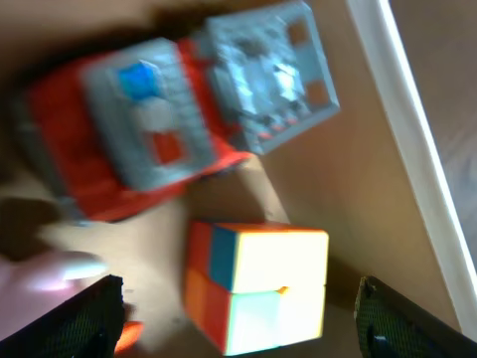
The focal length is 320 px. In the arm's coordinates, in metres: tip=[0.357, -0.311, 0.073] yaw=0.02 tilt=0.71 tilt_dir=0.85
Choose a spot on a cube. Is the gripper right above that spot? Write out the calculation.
Cube: at (255, 263)
Spot straight below the gripper: (156, 251)
Offset right in the image ≈ 0.027 m
Offset up in the image ≈ 0.000 m
Image right, in the arm's axes = (cos(yaw), sin(yaw)) = (cos(0.02), sin(0.02)) = (1.000, 0.020)
Image up, in the arm's axes = (-sin(yaw), cos(yaw)) = (-0.020, 1.000)
Move = offset right × image right + offset up × image up = 0.027 × (1.000, 0.020) + 0.000 × (-0.020, 1.000) = (0.027, 0.001) m
Goal = tip + move = (0.357, -0.311) + (0.027, 0.001) = (0.384, -0.310) m
Length of the move = √(0.027² + 0.001²) = 0.027 m
Lined up (within 0.02 m)? 0.027 ≥ 0.02, so no
